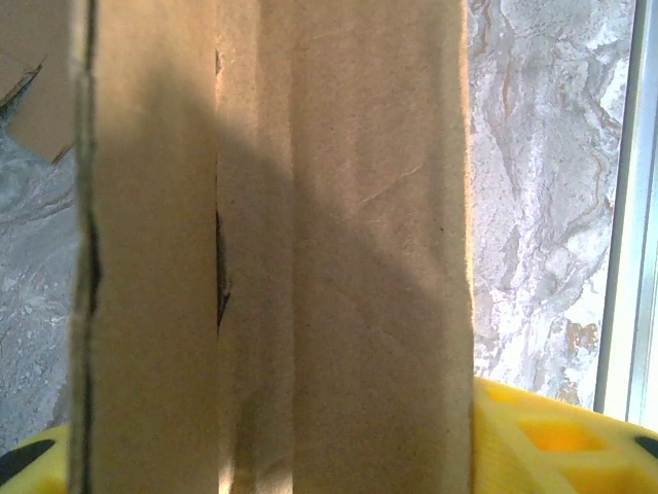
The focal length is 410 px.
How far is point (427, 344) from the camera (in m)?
0.07
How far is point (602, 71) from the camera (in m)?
0.23
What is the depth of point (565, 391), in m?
0.22
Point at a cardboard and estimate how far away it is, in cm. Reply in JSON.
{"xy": [332, 383], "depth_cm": 7.2}
